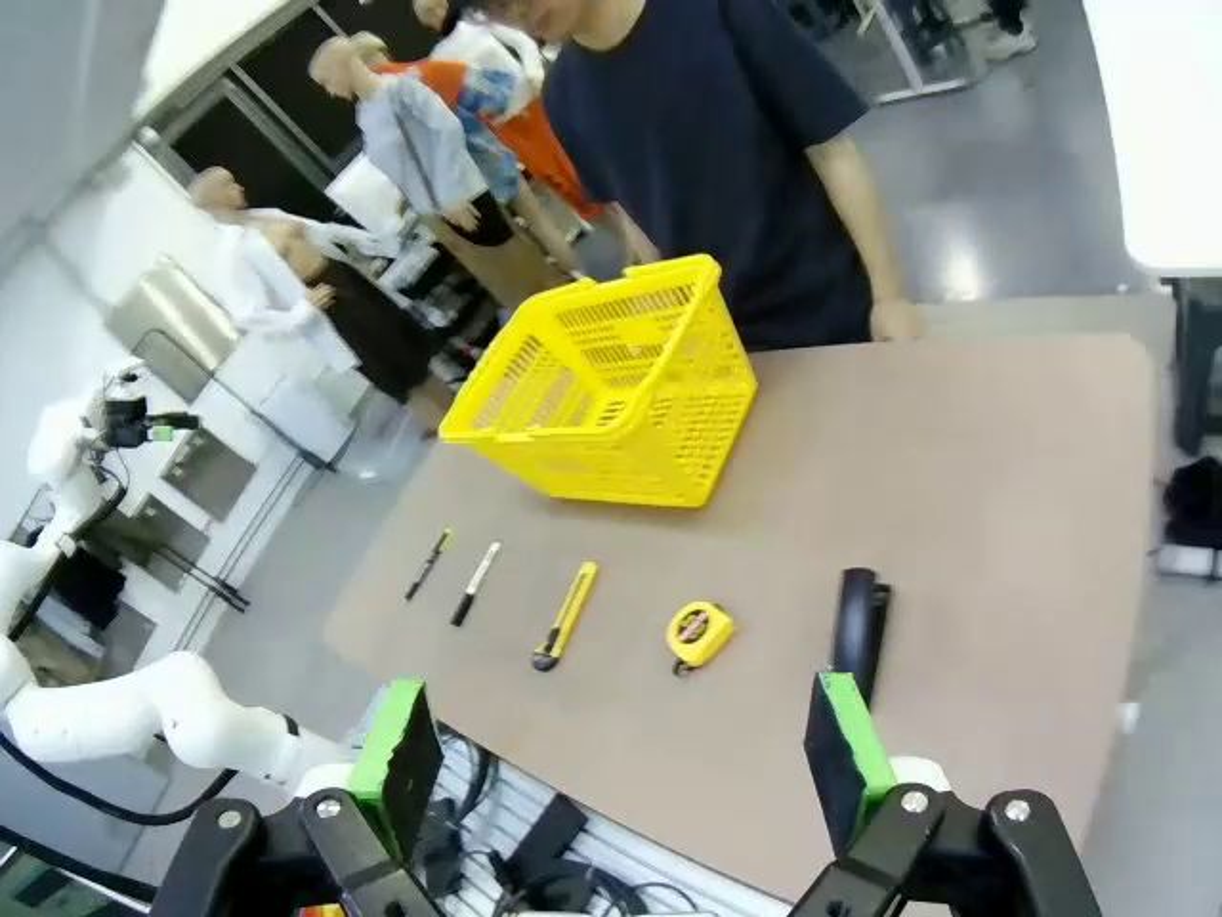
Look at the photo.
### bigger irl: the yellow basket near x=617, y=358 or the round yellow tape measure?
the yellow basket

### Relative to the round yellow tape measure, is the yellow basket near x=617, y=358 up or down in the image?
up

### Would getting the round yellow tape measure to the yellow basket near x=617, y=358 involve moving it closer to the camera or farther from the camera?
farther

